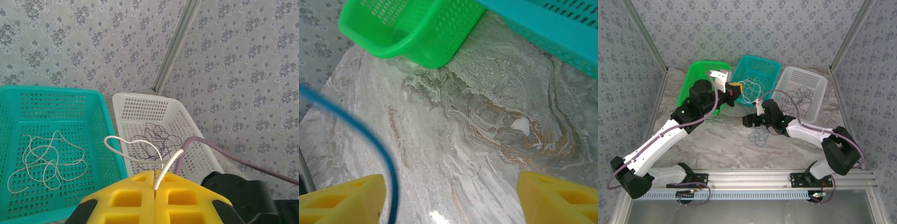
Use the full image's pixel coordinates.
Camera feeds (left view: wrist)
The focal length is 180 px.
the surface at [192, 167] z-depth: 56.6 centimeters
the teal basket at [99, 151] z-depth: 48.8 centimeters
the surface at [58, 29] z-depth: 47.9 centimeters
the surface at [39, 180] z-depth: 41.4 centimeters
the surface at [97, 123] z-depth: 53.0 centimeters
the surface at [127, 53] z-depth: 68.9 centimeters
